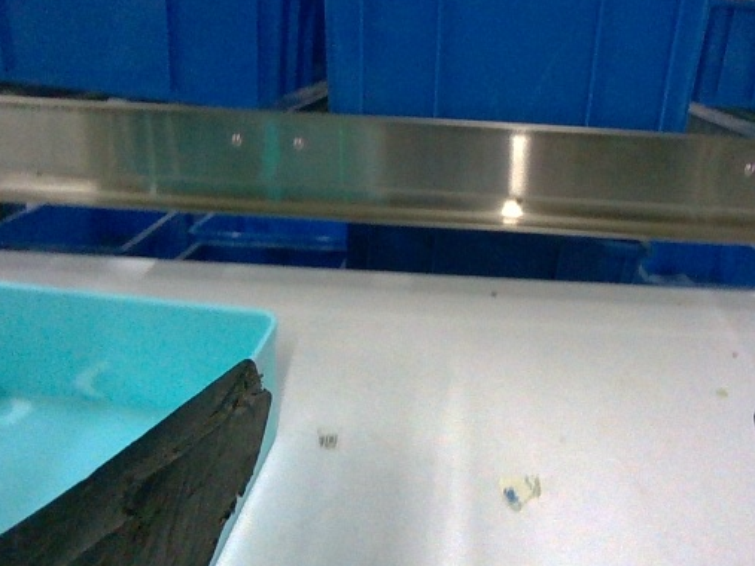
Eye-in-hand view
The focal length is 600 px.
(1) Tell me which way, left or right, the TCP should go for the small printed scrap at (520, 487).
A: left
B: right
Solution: B
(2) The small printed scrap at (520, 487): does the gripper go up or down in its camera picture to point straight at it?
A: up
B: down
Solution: B
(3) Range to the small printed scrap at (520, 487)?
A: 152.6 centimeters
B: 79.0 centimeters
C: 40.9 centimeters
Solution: C
